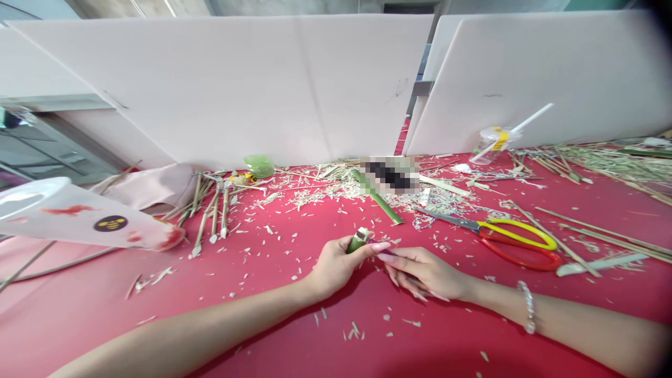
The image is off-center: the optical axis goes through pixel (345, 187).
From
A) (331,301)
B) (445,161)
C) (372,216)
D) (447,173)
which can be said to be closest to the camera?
(331,301)

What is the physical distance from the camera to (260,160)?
486 millimetres

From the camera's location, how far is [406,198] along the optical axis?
397 millimetres

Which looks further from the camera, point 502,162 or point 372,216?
point 502,162

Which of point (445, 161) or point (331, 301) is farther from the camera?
point (445, 161)

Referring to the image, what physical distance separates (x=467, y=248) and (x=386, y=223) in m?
0.145

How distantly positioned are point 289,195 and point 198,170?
0.317m

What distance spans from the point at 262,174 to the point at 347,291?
1.468ft

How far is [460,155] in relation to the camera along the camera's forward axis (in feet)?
1.910

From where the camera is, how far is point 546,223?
1.072 feet

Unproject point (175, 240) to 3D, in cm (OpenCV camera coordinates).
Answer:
(-31.4, 12.9, 30.5)

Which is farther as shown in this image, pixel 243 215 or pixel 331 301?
pixel 243 215

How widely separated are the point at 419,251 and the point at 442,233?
12.5cm

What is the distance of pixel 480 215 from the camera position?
0.348 metres

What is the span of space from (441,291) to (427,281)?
0.018 meters

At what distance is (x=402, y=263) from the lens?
211mm

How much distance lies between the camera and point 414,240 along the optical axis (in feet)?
0.993

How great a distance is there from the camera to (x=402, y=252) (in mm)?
226

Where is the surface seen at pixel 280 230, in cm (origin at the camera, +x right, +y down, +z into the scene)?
(-13.0, 11.4, 33.1)

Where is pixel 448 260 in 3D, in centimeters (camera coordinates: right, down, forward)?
(17.0, 15.8, 26.9)

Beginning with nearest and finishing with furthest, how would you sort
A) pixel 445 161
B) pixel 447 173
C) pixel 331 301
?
pixel 331 301 → pixel 447 173 → pixel 445 161

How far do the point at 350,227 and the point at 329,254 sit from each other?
117 millimetres

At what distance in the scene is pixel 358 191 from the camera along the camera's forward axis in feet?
1.385
